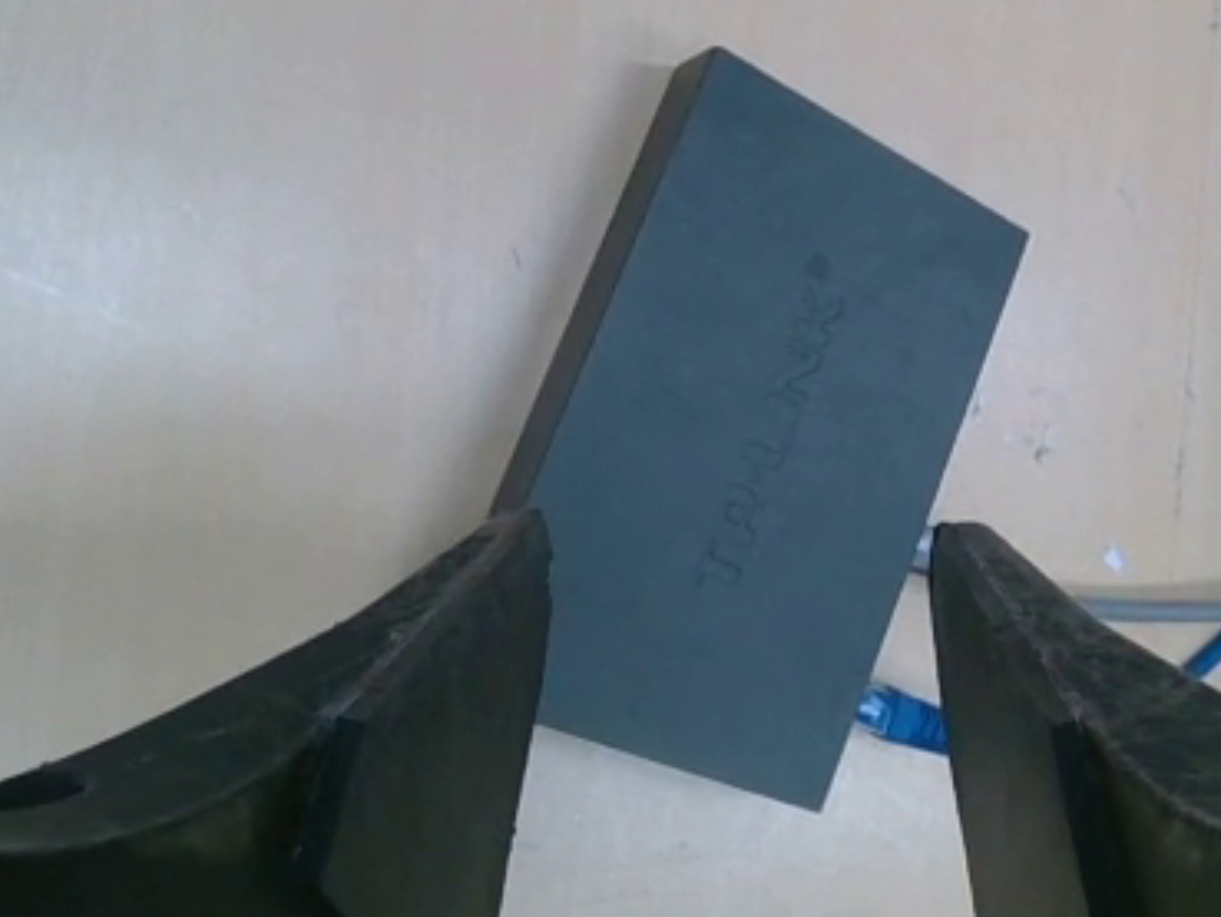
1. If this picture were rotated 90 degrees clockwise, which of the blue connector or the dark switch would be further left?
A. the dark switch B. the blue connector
B. the blue connector
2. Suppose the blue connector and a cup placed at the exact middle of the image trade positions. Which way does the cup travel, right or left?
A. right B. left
A. right
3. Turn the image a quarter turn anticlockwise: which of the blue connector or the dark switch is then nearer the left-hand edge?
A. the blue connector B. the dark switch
B. the dark switch
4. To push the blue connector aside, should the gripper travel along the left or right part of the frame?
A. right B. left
A. right
